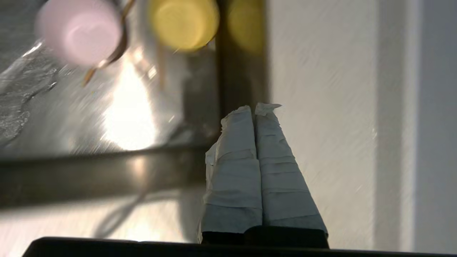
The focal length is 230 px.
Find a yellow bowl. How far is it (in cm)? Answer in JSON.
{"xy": [183, 19], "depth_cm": 43.2}
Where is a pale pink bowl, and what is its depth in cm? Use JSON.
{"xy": [78, 23], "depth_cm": 38.2}
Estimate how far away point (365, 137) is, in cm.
32.1
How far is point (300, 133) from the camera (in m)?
0.297
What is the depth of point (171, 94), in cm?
45.3
